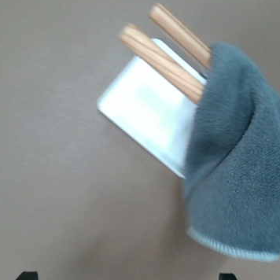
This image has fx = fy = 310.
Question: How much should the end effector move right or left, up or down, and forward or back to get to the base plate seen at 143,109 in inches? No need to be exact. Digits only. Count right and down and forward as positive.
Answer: (0, -4, 7)

